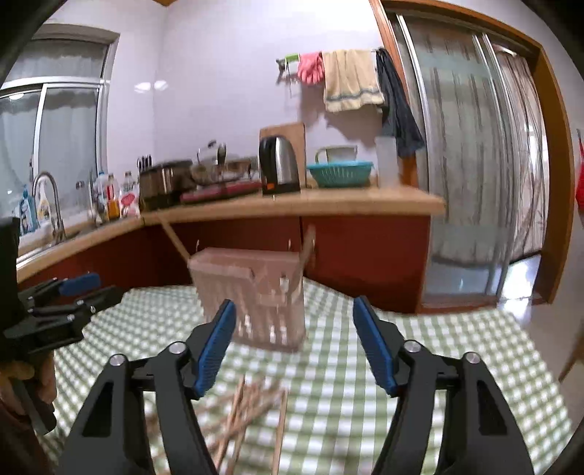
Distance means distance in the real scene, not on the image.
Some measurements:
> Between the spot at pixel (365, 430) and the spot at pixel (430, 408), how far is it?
about 215 millimeters
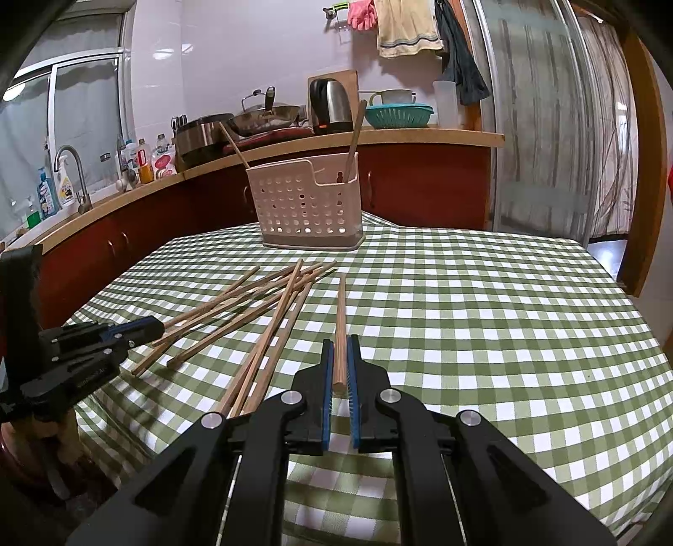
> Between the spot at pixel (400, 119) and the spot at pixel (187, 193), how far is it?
about 894 millimeters
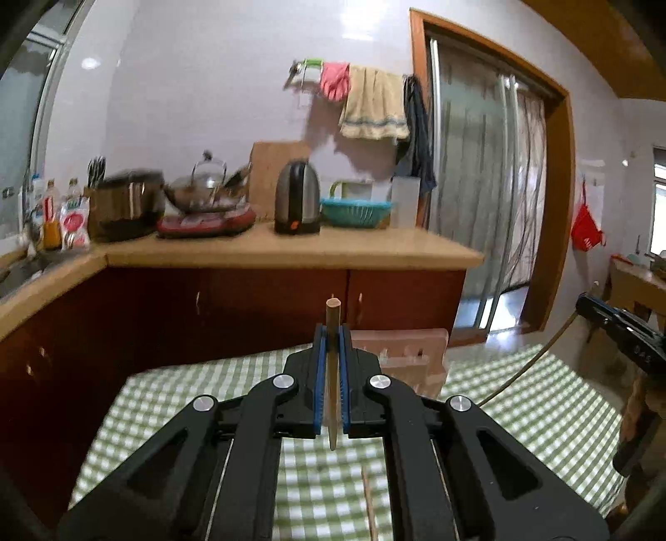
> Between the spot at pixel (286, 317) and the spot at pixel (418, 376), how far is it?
about 433 millimeters
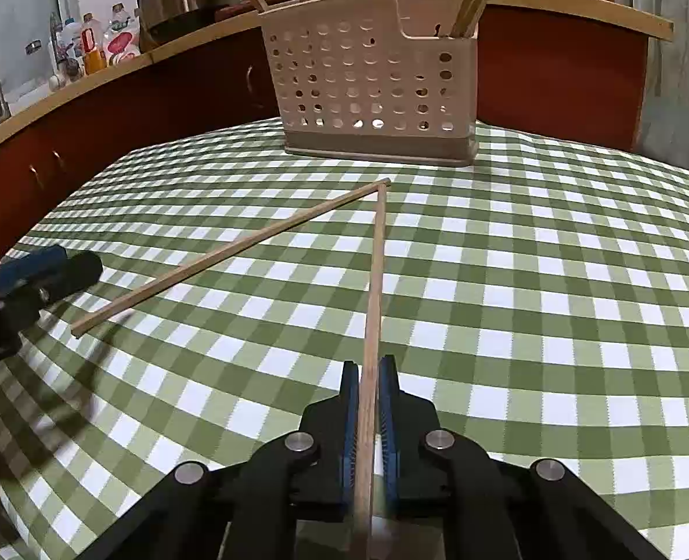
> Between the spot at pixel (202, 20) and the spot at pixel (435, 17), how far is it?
about 879 millimeters
